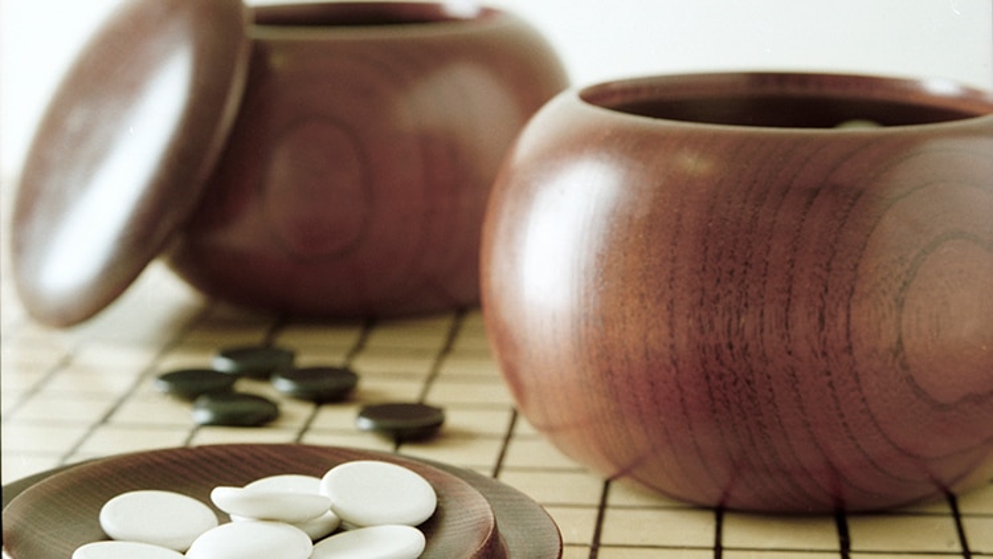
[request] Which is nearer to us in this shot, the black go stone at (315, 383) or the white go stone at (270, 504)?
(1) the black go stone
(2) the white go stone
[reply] (2) the white go stone
